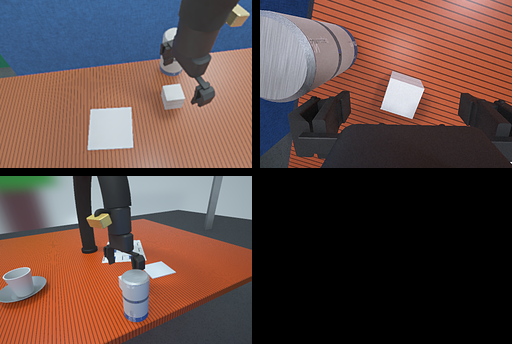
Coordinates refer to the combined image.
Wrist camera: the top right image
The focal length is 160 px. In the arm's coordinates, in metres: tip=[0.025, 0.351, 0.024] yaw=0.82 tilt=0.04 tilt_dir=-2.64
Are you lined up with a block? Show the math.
Block: at (402, 95)
Spot straight below the gripper: (403, 90)
Gap right in the picture ≈ -0.002 m
Gap up in the picture ≈ -0.006 m
Picture right, in the arm's axes = (cos(yaw), sin(yaw)) = (cos(0.82), sin(0.82)) = (0.682, 0.731)
Picture up, in the arm's axes = (-sin(yaw), cos(yaw)) = (-0.731, 0.682)
Move = gap right * picture right + gap up * picture up = -0.002 * (0.682, 0.731) + (-0.006) * (-0.731, 0.682) = (0.003, -0.006) m
Goal = tip + move = (0.025, 0.351) + (0.003, -0.006) = (0.028, 0.345) m
Length of the move = sqrt(0.003^2 + (-0.006)^2) = 0.007 m
Lined up (within 0.02 m)? 0.007 < 0.02, so yes
